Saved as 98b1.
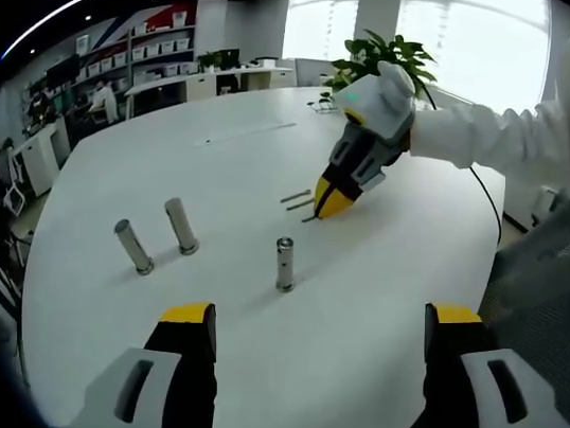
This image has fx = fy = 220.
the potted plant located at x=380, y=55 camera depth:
64 centimetres
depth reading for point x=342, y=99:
20 centimetres
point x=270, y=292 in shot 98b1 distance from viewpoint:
21 centimetres
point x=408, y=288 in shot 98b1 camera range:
21 centimetres
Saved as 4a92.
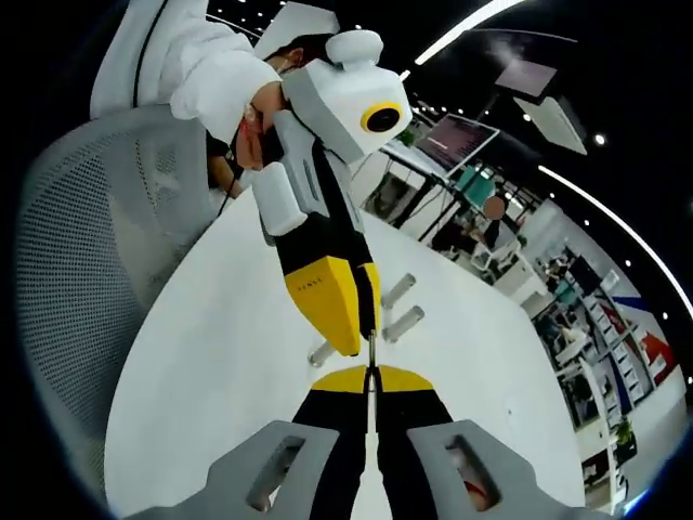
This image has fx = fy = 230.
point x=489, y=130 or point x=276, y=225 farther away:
point x=489, y=130
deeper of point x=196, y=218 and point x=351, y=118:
point x=196, y=218
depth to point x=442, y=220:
215 centimetres
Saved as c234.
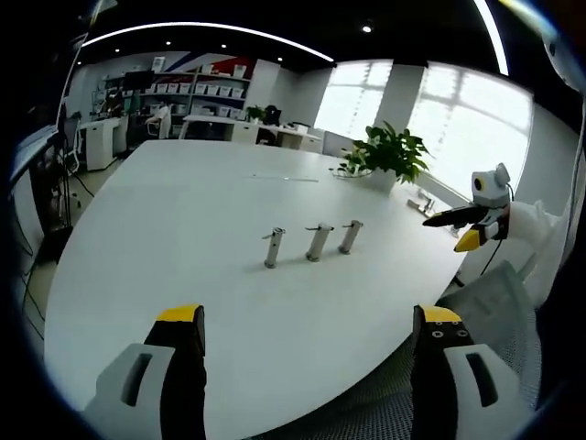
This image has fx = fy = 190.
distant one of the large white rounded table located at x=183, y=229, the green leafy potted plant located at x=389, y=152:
the green leafy potted plant
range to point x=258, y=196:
48 centimetres
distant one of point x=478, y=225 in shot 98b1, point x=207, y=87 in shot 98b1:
point x=207, y=87 in shot 98b1
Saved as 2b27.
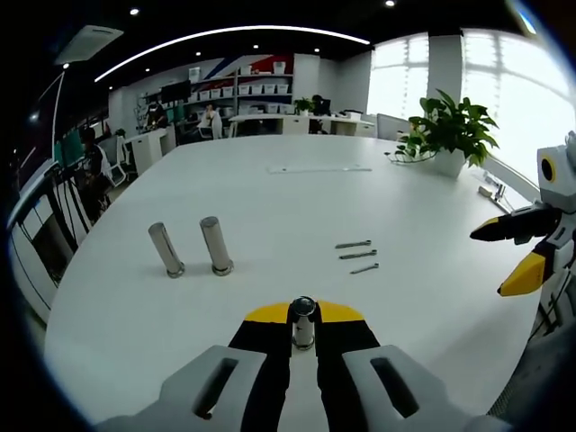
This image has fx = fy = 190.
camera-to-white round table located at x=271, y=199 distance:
34 centimetres
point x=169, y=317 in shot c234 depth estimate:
7 centimetres
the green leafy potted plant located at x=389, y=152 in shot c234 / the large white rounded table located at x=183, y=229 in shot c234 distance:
91 centimetres
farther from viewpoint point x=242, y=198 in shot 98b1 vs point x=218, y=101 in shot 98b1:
point x=218, y=101 in shot 98b1
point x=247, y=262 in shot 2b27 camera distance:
21 centimetres
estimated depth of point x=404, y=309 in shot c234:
27 centimetres
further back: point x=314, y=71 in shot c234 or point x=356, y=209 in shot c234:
point x=314, y=71 in shot c234
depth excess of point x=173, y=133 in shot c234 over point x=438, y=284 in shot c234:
319 centimetres
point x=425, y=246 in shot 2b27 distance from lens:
25 centimetres
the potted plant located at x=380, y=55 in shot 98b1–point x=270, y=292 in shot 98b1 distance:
89 centimetres
